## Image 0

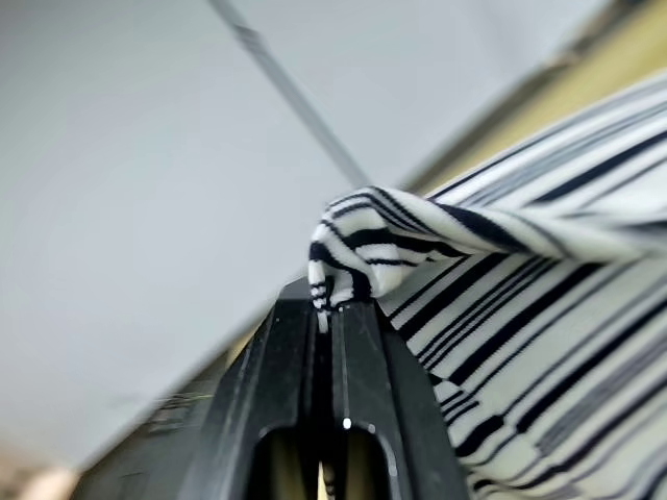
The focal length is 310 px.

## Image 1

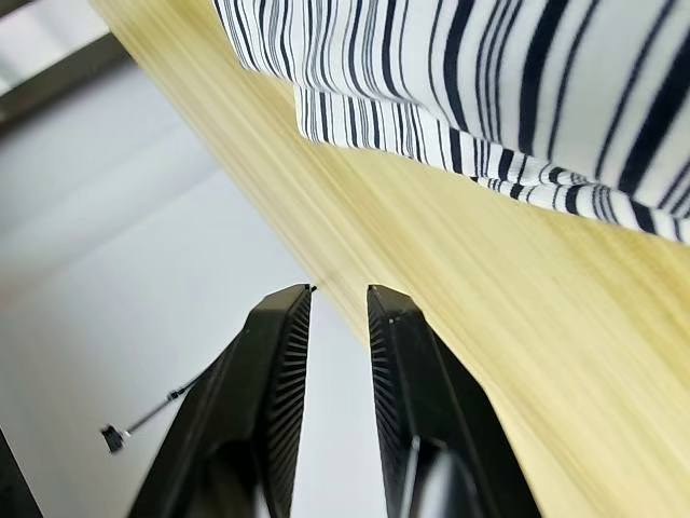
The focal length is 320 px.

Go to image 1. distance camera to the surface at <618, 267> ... 101 mm.
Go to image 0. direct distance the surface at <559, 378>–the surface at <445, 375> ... 35 mm.
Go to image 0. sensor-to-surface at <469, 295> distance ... 97 mm.
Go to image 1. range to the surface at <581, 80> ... 63 mm.
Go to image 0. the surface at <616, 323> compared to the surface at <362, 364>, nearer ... The surface at <362, 364>.
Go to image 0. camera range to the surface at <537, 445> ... 103 mm.
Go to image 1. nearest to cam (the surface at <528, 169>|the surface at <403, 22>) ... The surface at <403, 22>.
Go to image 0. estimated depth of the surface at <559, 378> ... 100 mm.
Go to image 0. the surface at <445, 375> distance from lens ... 104 mm.
